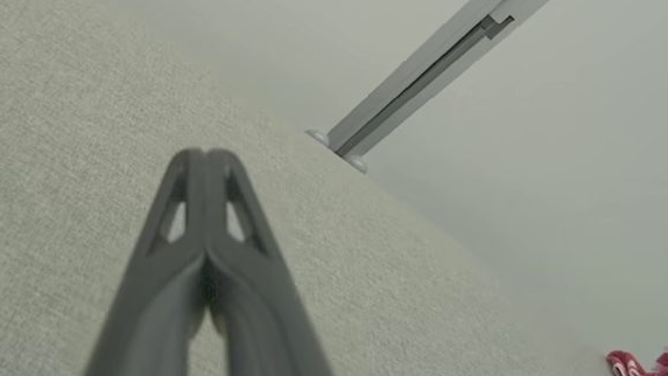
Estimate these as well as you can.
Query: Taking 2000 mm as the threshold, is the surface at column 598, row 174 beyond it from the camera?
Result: nope
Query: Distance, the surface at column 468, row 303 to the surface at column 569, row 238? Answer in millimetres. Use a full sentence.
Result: The real-world distance between the surface at column 468, row 303 and the surface at column 569, row 238 is approximately 533 mm.
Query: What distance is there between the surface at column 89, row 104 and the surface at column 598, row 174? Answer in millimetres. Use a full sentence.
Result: In the real scene, the surface at column 89, row 104 and the surface at column 598, row 174 are separated by 751 mm, point to point.
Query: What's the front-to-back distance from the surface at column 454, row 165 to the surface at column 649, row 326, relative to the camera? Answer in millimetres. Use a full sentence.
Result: The surface at column 649, row 326 is farther from the camera than the surface at column 454, row 165 by 197 mm.
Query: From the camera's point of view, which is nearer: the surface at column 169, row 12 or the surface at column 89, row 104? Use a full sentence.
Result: In the comparison between the surface at column 169, row 12 and the surface at column 89, row 104, the closer to the camera is the surface at column 89, row 104.
